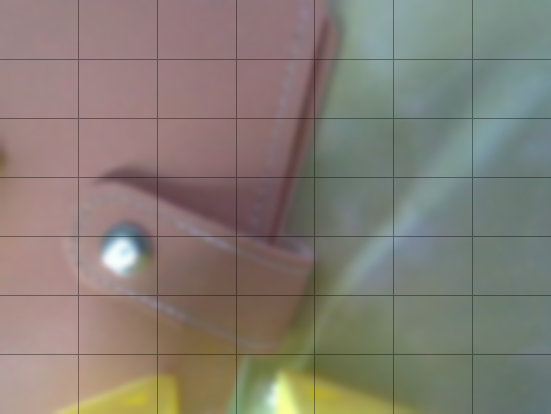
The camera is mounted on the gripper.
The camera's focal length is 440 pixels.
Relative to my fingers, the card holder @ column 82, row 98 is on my left.
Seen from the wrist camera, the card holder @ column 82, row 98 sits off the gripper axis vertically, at 5.9 cm up.
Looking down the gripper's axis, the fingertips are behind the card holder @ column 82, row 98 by 1.7 cm.
